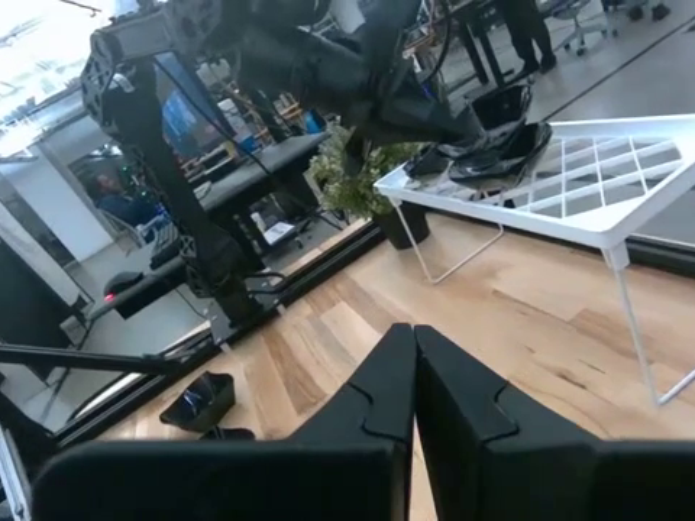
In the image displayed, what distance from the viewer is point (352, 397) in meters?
0.07

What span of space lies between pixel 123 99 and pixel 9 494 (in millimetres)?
525

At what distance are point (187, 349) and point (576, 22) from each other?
19.000 ft

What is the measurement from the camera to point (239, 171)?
151.6cm

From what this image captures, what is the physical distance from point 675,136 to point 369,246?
0.55 m

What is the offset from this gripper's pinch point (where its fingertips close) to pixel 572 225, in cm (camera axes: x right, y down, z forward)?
(12.3, -4.1, 17.4)

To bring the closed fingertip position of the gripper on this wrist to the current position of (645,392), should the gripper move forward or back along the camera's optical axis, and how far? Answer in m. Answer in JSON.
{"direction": "forward", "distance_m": 0.221}

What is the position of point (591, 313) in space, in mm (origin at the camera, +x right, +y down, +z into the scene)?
(224, 48, 422)

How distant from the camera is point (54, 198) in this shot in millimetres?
4211

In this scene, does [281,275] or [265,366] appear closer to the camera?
[265,366]

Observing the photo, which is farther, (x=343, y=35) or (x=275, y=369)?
(x=275, y=369)

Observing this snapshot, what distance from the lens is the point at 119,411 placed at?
2.441 ft

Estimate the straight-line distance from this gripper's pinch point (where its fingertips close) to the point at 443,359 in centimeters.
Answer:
2.4

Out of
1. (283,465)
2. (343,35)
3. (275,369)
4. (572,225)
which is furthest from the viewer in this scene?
(275,369)

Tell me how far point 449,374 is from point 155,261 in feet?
4.14

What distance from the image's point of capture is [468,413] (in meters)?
0.07

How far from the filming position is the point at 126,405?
0.75 meters

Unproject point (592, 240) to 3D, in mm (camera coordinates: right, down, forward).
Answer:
(143, -11, 267)

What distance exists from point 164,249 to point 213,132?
329mm

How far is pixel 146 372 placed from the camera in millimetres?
780

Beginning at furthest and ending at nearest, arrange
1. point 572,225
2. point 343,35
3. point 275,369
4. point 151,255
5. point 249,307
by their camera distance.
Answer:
point 151,255
point 249,307
point 275,369
point 343,35
point 572,225

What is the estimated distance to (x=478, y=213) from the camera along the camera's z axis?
377 millimetres

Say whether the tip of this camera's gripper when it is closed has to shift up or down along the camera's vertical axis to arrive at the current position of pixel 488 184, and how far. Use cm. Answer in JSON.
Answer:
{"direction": "up", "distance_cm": 8.1}

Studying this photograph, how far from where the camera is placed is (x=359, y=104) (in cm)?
39.8

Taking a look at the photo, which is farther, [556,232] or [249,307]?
[249,307]

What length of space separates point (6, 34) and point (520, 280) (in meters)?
4.87

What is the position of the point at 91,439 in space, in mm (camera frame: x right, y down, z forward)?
(-394, 276, 738)
